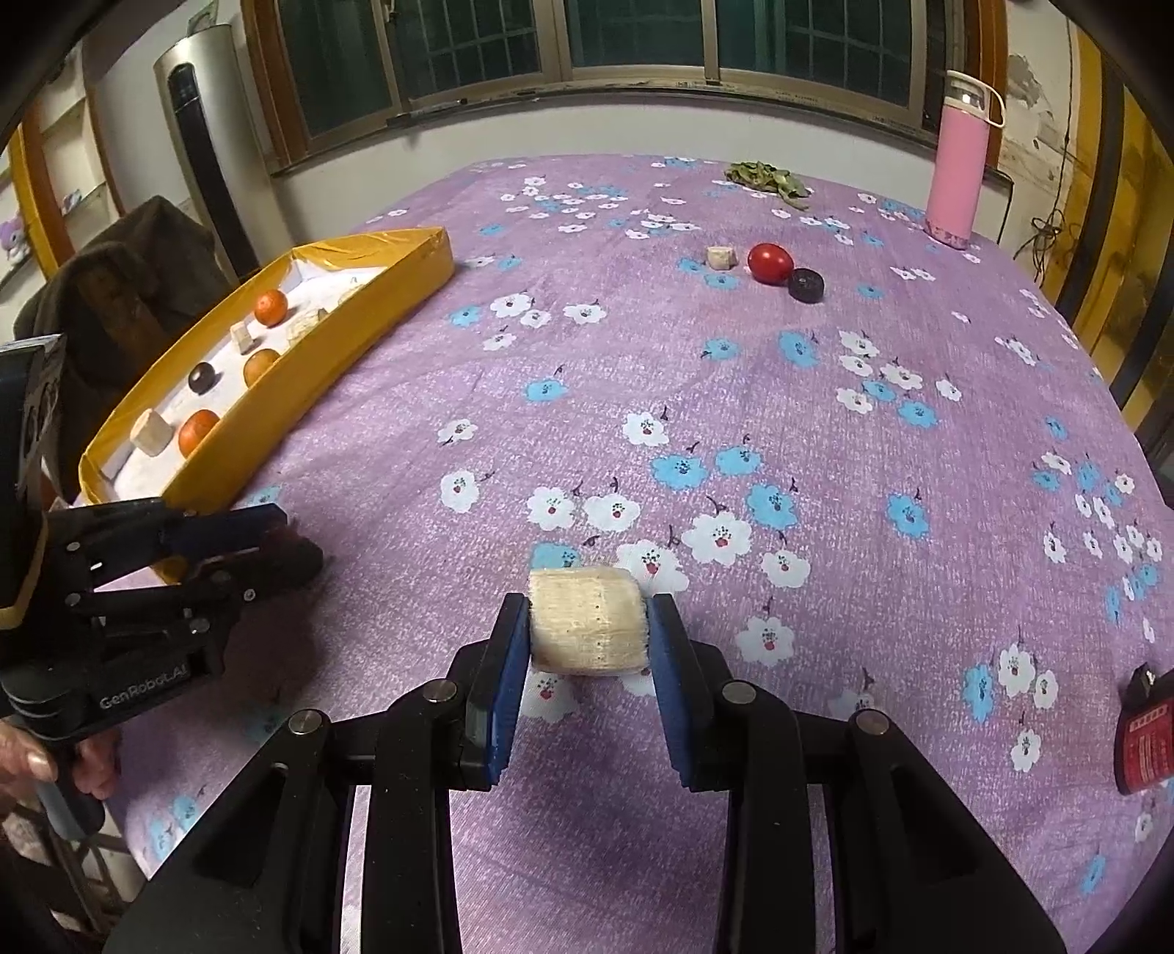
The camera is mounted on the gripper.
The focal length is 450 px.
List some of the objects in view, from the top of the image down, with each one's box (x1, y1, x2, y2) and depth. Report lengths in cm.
- green leafy vegetable: [725, 162, 809, 211], 41.5 cm
- yellow tray: [79, 227, 454, 513], 27.2 cm
- red tomato: [747, 243, 794, 285], 25.4 cm
- black round fruit: [789, 268, 825, 304], 24.5 cm
- orange cherry tomato: [254, 289, 288, 328], 30.4 cm
- orange cherry tomato: [243, 349, 280, 387], 23.5 cm

